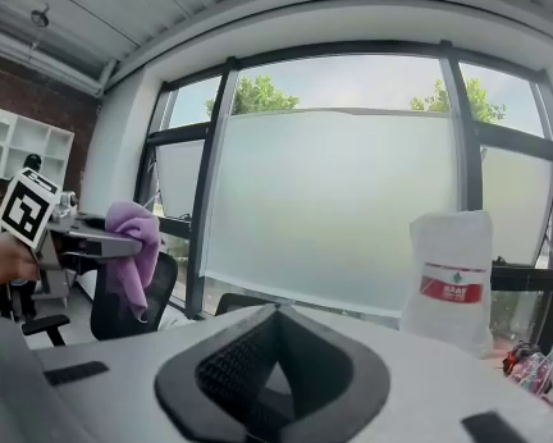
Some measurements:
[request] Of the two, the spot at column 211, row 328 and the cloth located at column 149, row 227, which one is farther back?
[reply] Comparing how far the spot at column 211, row 328 and the cloth located at column 149, row 227 are from the camera, the farther is the cloth located at column 149, row 227.
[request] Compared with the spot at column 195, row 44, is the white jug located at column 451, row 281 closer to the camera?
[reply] Yes
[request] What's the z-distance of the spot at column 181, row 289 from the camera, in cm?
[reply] From the lens, the spot at column 181, row 289 is about 147.9 cm away.
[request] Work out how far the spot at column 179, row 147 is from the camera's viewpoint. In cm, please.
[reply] The picture puts the spot at column 179, row 147 at a depth of 165.0 cm.
